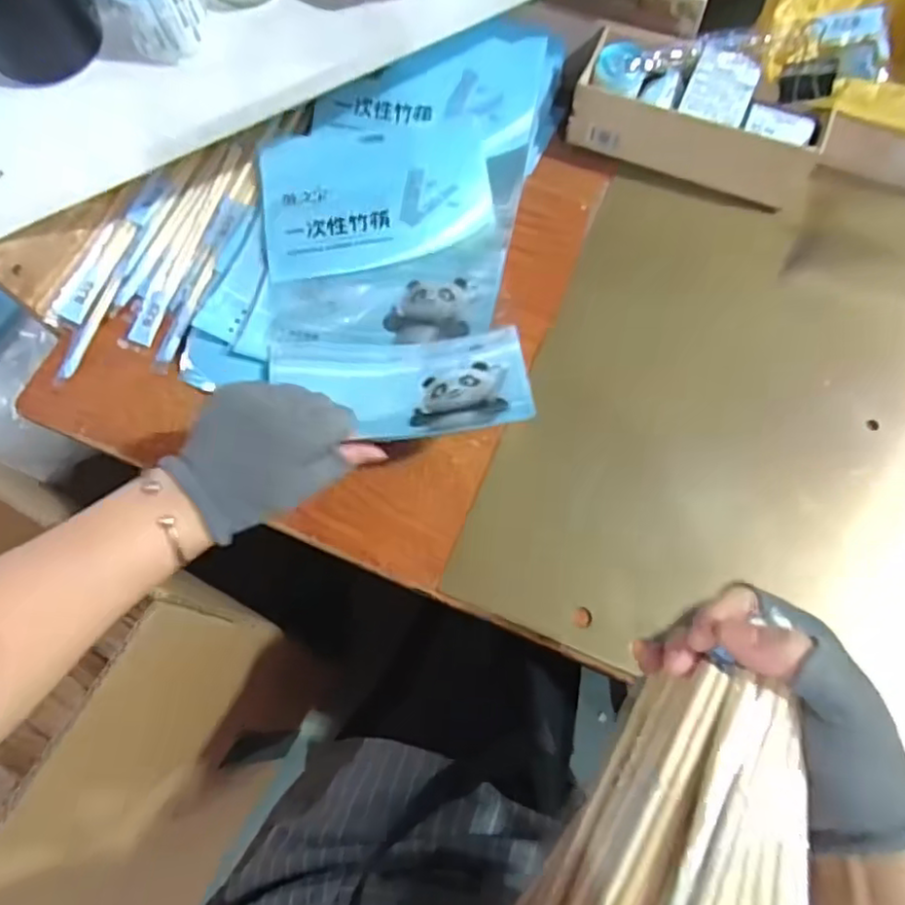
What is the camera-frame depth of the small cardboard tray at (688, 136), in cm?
56.0
